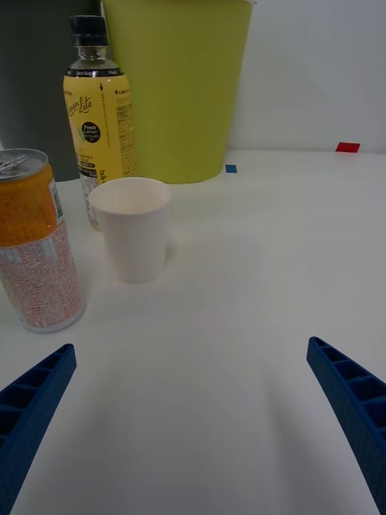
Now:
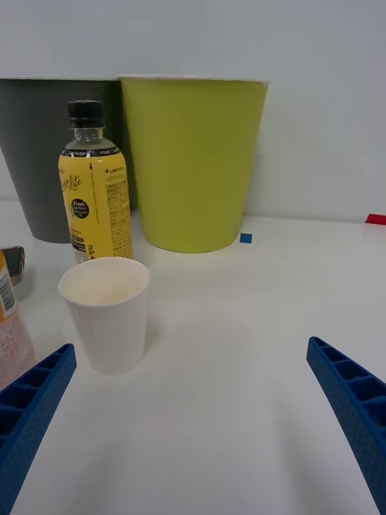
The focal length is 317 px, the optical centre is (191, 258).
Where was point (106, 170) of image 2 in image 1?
[115, 92]
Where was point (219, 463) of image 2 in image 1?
[251, 334]
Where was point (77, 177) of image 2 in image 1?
[88, 98]
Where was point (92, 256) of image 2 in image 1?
[103, 181]
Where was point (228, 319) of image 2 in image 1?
[232, 234]
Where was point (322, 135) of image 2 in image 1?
[298, 63]
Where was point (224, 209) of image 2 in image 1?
[213, 138]
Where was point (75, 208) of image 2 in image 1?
[86, 132]
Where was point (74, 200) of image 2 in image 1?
[84, 124]
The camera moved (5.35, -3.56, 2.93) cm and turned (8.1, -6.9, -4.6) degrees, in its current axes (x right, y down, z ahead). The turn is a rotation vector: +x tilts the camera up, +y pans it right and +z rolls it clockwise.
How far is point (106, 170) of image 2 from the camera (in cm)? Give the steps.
In image 1: (115, 92)
Lens distortion: small
With the camera's turn undone = (115, 92) rotated by (-8.1, 6.9, 4.6) degrees = (168, 144)
Parallax in x = 168 - 106 = 62 px
Pixels from centre = 168 - 191 = -23 px
Depth = (focal length × move right - pixels from centre × move ahead) / parallax = (317 × 5.35 - (-23) × 2.93) / 62 = (1695.95 - (-67.39)) / 62 = 1763.34 / 62 = 28.4 cm
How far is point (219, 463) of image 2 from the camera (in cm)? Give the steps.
In image 1: (251, 334)
Lens distortion: small
With the camera's turn undone = (251, 334) rotated by (-8.1, 6.9, 4.6) degrees = (287, 393)
Parallax in y = 393 - 463 = -70 px
Pixels from centre = 393 - 258 = 135 px
Depth = (focal length × move down - pixels from centre × move ahead) / parallax = (317 × (-3.56) - 135 × 2.93) / (-70) = (-1128.52 - 395.55) / (-70) = -1524.07 / (-70) = 21.8 cm
